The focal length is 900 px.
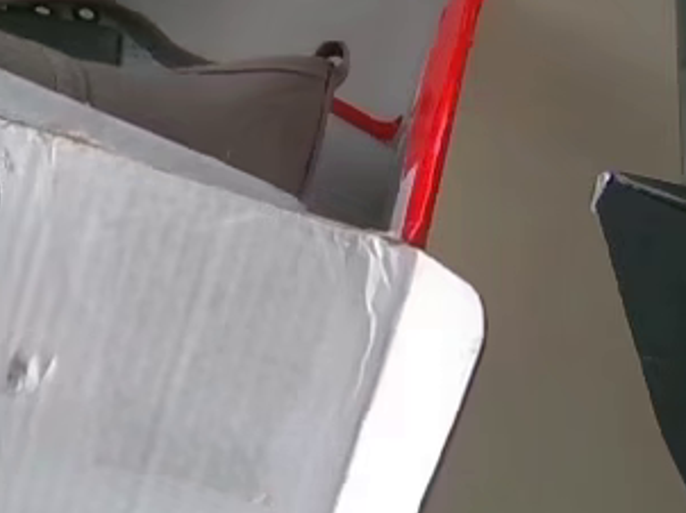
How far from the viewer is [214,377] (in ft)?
0.556

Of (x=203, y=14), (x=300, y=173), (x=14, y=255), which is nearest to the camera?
(x=14, y=255)

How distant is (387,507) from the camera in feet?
0.526

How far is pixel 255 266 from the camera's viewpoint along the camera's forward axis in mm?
167

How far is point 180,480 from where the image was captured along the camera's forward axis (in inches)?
6.80

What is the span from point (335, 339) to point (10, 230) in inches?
2.64

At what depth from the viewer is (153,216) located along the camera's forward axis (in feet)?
0.553

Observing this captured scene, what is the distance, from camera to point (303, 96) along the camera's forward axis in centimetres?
22.6

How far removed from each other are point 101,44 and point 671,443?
0.190 metres

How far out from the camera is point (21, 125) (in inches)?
6.64

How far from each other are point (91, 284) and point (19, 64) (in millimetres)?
65

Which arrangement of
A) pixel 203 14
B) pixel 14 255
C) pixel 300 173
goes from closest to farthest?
pixel 14 255, pixel 300 173, pixel 203 14

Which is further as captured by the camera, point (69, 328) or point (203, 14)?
point (203, 14)

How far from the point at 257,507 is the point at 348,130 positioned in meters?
0.128

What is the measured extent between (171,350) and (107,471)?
27mm

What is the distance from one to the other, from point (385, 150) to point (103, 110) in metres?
0.091

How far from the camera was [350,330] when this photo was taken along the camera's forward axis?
0.539ft

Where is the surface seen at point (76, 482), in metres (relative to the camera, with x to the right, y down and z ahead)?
(-0.052, 0.044, 0.175)

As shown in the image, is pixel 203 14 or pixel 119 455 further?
pixel 203 14

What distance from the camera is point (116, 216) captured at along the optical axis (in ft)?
0.555

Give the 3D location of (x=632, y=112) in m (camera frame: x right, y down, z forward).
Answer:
(0.087, -0.045, 0.282)

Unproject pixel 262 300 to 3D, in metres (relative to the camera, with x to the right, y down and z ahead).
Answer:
(-0.015, 0.008, 0.167)
